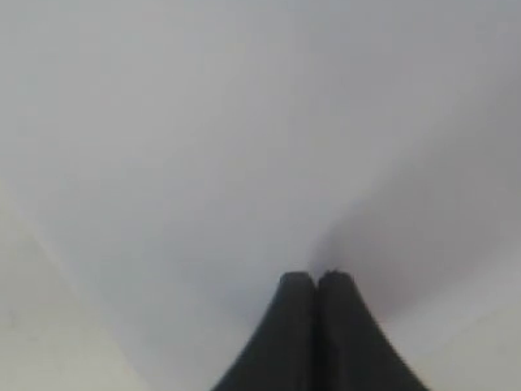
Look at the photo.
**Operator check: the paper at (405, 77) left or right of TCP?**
right

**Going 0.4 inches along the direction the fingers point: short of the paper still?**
yes

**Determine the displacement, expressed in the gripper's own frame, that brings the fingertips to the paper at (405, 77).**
0.7 inches right, 1.6 inches up and 0.9 inches forward

